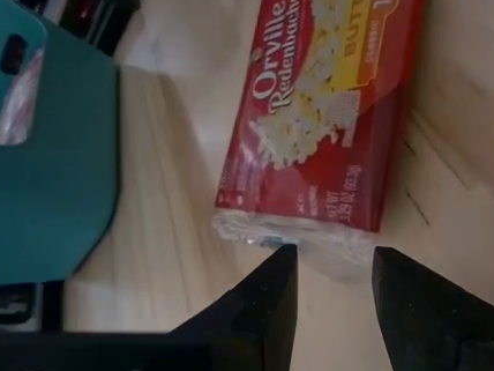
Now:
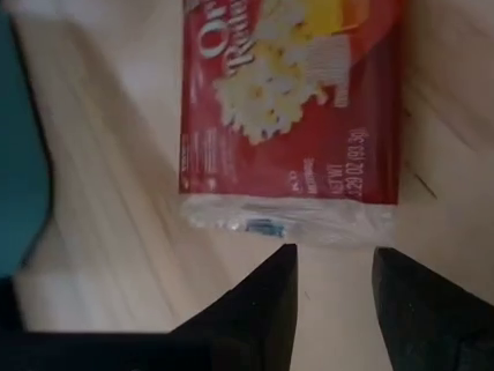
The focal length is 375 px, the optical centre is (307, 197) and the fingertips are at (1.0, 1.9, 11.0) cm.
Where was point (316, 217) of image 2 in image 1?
[316, 238]
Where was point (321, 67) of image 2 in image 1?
[336, 114]
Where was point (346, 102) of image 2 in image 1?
[350, 143]
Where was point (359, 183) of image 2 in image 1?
[349, 209]
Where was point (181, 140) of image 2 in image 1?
[225, 163]
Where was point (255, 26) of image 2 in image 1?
[297, 78]
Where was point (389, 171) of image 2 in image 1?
[376, 201]
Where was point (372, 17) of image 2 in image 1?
[378, 79]
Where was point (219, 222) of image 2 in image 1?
[241, 236]
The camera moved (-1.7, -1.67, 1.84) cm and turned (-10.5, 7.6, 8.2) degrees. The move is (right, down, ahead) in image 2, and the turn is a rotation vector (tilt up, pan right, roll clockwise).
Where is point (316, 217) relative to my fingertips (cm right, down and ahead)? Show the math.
Match in image 1: (316, 238)
Lens distortion: small
Without the rotation = (316, 238) rotated by (10.5, -7.6, -8.2) degrees = (267, 171)
Shift in x = 267 - 316 = -49 px
Pixels from centre = 267 - 307 = -40 px
Depth = (focal length · move right - pixels from centre · move ahead) / shift = (375 · (-1.7) - (-40) · 1.84) / (-49) = (-637.5 - (-73.6)) / (-49) = -563.9 / (-49) = 11.5 cm
Right of the camera = (x - centre x) · depth / focal length = (316 - 307) · 11.5 / 375 = 0.3 cm
Down from the camera = (y - centre y) · depth / focal length = (217 - 197) · 11.5 / 375 = 0.6 cm
From the fingertips = (right, down, depth) - fingertips = (0.3, 0.6, 11.5) - (1.0, 1.9, 11.0) = (-0.7, -1.3, 0.5) cm
Between the fingers? maybe
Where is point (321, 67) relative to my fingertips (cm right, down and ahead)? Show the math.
Match in image 1: (336, 114)
Lens distortion: small
Without the rotation = (336, 114) rotated by (10.5, -7.6, -8.2) degrees = (268, 38)
Shift in x = 268 - 321 = -53 px
Pixels from centre = 268 - 307 = -39 px
Depth = (focal length · move right - pixels from centre · move ahead) / shift = (375 · (-1.7) - (-39) · 1.84) / (-53) = (-637.5 - (-71.76)) / (-53) = -565.74 / (-53) = 10.7 cm
Right of the camera = (x - centre x) · depth / focal length = (321 - 307) · 10.7 / 375 = 0.4 cm
Down from the camera = (y - centre y) · depth / focal length = (67 - 197) · 10.7 / 375 = -3.7 cm
From the fingertips = (right, down, depth) - fingertips = (0.4, -3.7, 10.7) - (1.0, 1.9, 11.0) = (-0.6, -5.6, -0.3) cm
Between the fingers? no
